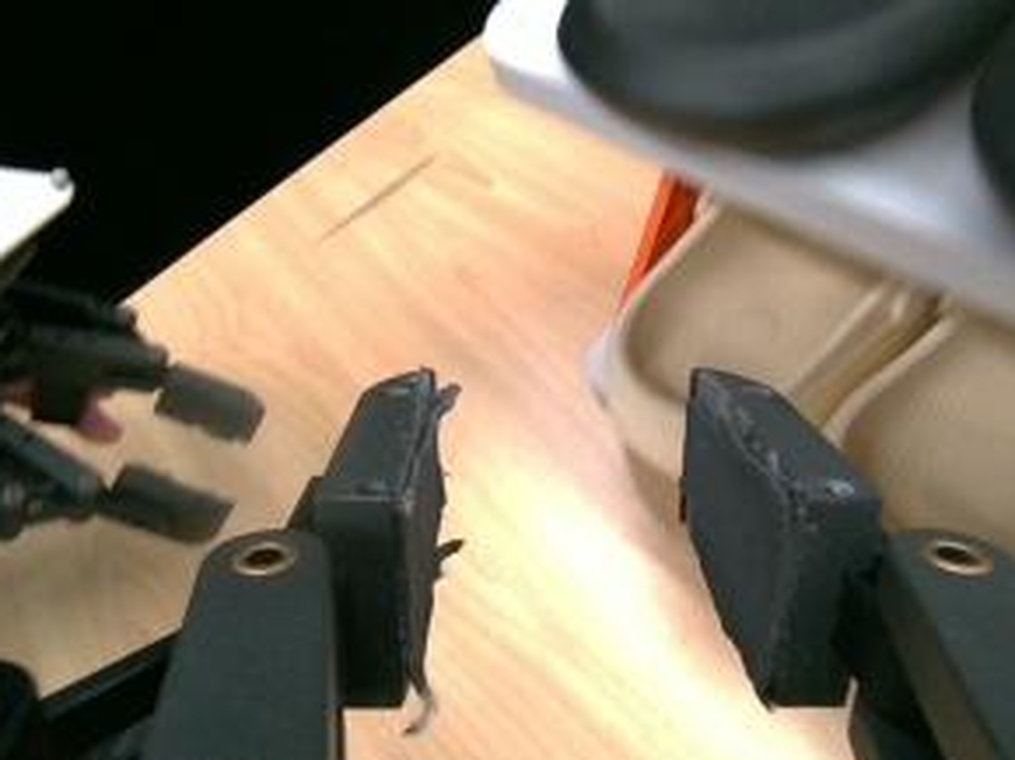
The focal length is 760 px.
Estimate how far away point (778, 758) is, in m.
0.244
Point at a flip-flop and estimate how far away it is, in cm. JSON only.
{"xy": [778, 61], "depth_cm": 14.4}
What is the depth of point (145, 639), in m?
0.333
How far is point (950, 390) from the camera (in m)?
0.247
